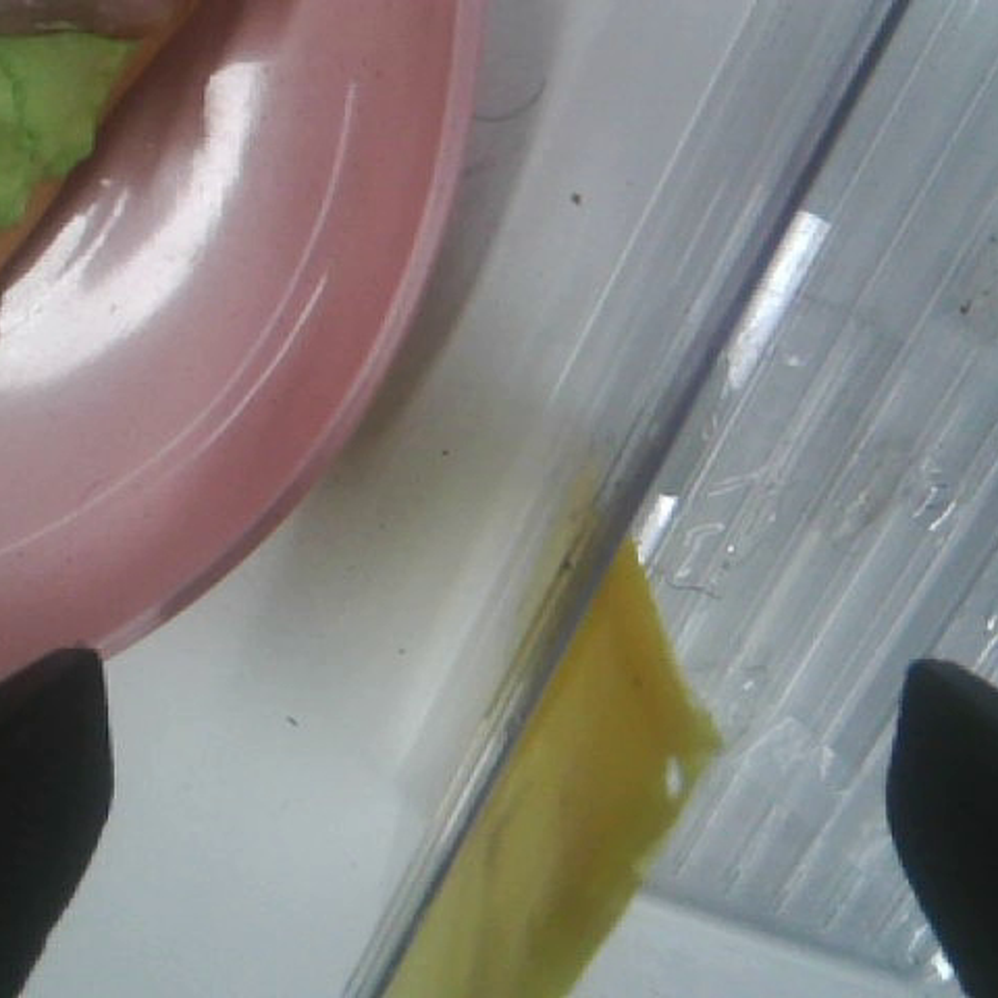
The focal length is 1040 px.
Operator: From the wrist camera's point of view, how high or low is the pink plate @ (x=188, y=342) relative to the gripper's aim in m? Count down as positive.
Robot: -0.033
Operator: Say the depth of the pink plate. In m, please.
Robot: 0.157
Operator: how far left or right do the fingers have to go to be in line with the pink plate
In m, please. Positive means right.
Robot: -0.047
